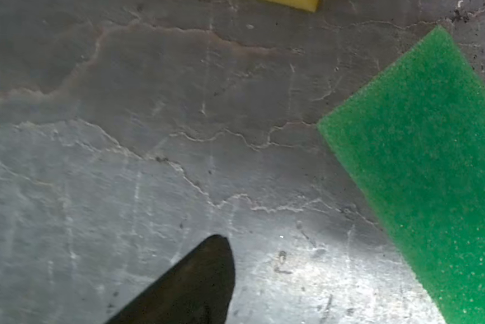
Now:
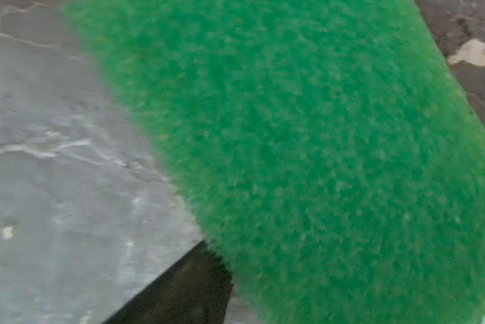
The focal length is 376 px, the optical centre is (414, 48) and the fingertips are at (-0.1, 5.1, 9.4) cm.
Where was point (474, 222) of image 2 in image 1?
out of view
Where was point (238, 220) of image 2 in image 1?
[412, 234]
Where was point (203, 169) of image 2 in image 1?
[391, 205]
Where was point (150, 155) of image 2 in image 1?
[354, 204]
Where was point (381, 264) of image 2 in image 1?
out of view
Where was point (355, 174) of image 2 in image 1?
[473, 202]
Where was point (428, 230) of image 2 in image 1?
out of view
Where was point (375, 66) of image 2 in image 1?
[477, 137]
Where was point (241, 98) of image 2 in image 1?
[408, 163]
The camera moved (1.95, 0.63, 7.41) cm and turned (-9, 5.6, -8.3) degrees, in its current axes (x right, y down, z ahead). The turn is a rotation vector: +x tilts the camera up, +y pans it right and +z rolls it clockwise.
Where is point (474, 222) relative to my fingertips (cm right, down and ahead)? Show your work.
Same point in image 1: out of view, so can't triangulate
Depth by eye ~ 9.6 cm
Right of the camera ~ 1.5 cm
Down from the camera ~ 4.2 cm
Offset = (right, down, depth) - fingertips = (1.5, 4.2, 9.6) - (-0.1, 5.1, 9.4) = (1.6, -0.9, 0.2) cm
Between the fingers? maybe
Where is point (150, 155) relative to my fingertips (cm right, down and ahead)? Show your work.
Same point in image 1: (354, 204)
Lens distortion: small
With the camera's turn undone = (354, 204) rotated by (9, -5.6, 8.3) degrees = (302, 129)
Shift in x = 302 - 150 = 152 px
Pixels from centre = 302 - 414 = -112 px
Depth = (focal length * move right - pixels from centre * move ahead) / shift = (376 * 1.95 - (-112) * 7.41) / 152 = (733.2 - (-829.92)) / 152 = 1563.12 / 152 = 10.3 cm
Right of the camera = (x - centre x) * depth / focal length = (150 - 414) * 10.3 / 376 = -7.2 cm
Down from the camera = (y - centre y) * depth / focal length = (155 - 48) * 10.3 / 376 = 2.9 cm
Offset = (right, down, depth) - fingertips = (-7.2, 2.9, 10.3) - (-0.1, 5.1, 9.4) = (-7.1, -2.2, 0.9) cm
Between the fingers? no
